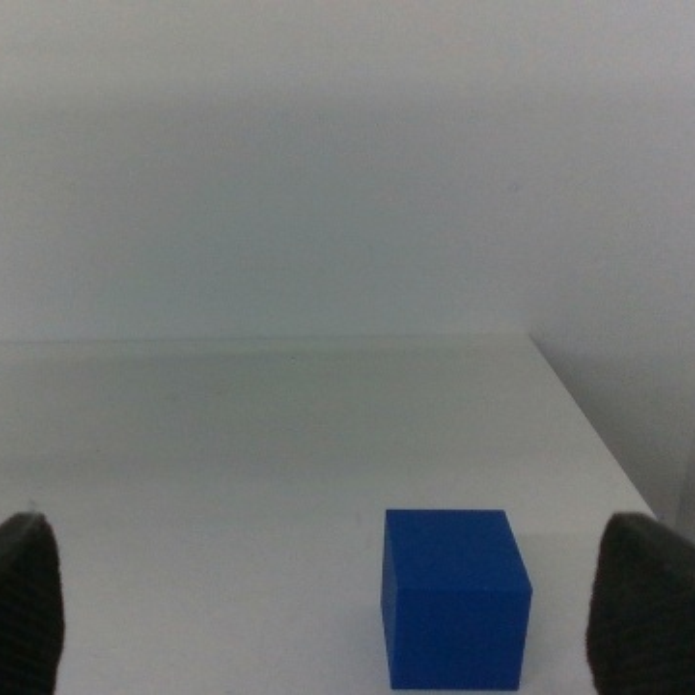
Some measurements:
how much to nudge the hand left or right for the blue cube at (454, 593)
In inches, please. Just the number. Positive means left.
-2.2

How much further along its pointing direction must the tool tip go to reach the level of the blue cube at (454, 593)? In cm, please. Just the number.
16.3

